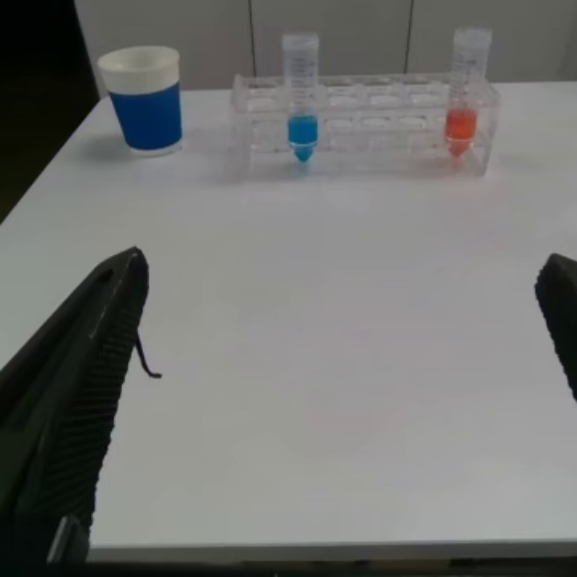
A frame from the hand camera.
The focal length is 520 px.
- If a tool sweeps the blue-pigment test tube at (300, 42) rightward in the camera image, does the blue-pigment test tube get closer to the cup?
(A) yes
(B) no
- (B)
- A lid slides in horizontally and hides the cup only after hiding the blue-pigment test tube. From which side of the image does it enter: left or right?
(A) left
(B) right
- (B)
